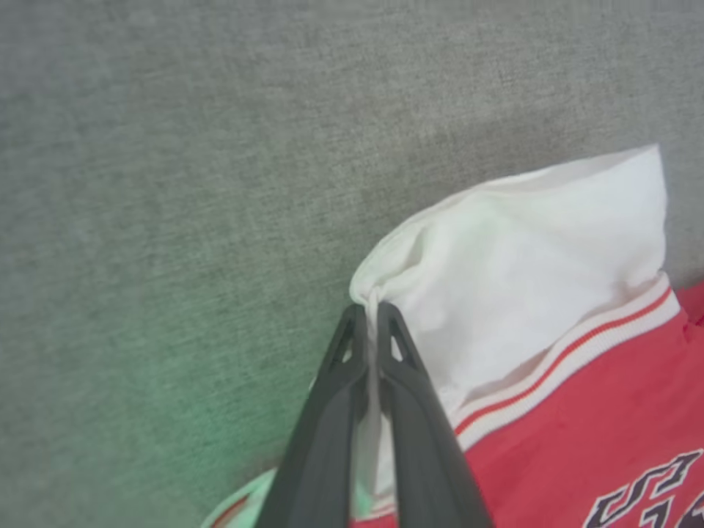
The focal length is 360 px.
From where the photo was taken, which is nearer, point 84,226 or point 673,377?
point 84,226

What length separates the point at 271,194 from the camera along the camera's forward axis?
10.4 centimetres

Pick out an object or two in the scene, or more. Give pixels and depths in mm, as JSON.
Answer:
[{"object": "white sleeve", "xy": [534, 243], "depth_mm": 110}]

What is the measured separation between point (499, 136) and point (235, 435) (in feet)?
0.416

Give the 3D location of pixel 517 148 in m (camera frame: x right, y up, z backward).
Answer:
(0.055, 0.038, -0.115)

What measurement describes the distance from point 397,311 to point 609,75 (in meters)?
0.115

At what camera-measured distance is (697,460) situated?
0.149m

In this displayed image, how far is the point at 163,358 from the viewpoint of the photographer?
0.107m

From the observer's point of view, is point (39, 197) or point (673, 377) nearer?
point (39, 197)

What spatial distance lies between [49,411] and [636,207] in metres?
0.187

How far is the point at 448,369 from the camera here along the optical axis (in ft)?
0.358

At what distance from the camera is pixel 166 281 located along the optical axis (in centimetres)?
10.3

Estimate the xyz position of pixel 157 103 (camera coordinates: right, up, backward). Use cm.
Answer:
(-5.1, 4.2, -9.5)

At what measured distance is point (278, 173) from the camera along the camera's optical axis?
0.103 meters

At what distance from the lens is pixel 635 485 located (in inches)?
5.61

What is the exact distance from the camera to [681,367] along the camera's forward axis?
131 mm

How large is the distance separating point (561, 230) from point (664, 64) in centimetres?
8.4
